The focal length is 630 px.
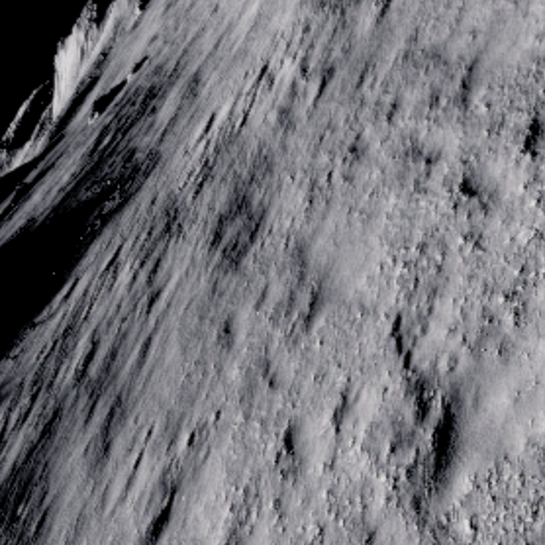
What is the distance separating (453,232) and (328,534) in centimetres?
392

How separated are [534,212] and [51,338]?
19.2 meters

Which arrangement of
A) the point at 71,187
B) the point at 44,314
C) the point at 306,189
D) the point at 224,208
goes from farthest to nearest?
the point at 71,187, the point at 44,314, the point at 224,208, the point at 306,189

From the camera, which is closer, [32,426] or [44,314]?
[32,426]

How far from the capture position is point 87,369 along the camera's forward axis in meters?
17.9

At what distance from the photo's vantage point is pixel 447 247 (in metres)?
7.69

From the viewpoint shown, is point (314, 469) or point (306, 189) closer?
point (314, 469)

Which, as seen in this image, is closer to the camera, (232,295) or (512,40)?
(512,40)

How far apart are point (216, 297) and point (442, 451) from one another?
8.03 meters

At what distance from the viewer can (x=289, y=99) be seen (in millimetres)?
16673

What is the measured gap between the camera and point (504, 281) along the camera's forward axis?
6.52 m

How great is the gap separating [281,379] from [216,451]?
1635 millimetres

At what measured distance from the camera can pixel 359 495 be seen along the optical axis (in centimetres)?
671

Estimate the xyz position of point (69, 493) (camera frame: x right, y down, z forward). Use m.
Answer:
(-4.25, 4.77, 14.13)

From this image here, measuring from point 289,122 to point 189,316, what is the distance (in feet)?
17.6

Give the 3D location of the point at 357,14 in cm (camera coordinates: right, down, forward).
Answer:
(218, -633, 1562)

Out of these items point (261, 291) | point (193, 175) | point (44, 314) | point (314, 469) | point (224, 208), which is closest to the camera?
point (314, 469)

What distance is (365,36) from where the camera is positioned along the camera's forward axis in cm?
1432

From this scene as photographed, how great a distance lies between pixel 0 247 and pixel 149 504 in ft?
108

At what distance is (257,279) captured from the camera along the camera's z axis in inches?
480

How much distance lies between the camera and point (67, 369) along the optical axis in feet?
63.2

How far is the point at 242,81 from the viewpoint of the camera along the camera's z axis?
22408 millimetres

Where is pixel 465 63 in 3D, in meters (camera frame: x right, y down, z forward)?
(3.10, -3.31, 9.78)
